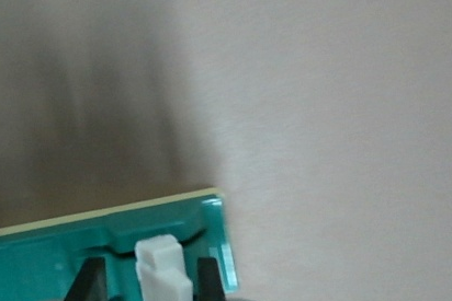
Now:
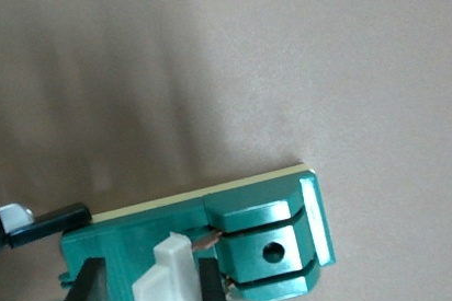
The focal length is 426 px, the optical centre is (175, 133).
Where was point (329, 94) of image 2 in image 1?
[245, 118]
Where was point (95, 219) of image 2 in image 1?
out of view
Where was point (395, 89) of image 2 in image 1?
[309, 116]
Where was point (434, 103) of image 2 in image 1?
[347, 133]
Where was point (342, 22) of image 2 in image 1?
[260, 47]
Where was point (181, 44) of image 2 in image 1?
[98, 57]
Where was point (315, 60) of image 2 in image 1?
[232, 83]
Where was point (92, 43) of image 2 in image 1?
[6, 50]
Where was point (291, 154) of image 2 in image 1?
[204, 176]
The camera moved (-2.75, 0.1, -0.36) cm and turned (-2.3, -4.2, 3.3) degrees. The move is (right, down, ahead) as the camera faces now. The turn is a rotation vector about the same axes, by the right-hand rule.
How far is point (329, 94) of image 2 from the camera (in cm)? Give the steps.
Same point in image 1: (245, 118)
Lens distortion: small
Without the rotation = (245, 118) rotated by (2.3, 4.2, -3.3) degrees = (276, 96)
Shift in x = 276 - 329 = -53 px
Pixels from centre = 276 - 175 = 101 px
Depth = (focal length * move right - pixels from centre * move ahead) / shift = (426 * (-2.75) - 101 * (-0.36)) / (-53) = (-1171.5 - (-36.36)) / (-53) = -1135.14 / (-53) = 21.4 cm
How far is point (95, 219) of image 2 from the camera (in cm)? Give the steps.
Same point in image 1: out of view, so can't triangulate
Depth ≈ 20.8 cm
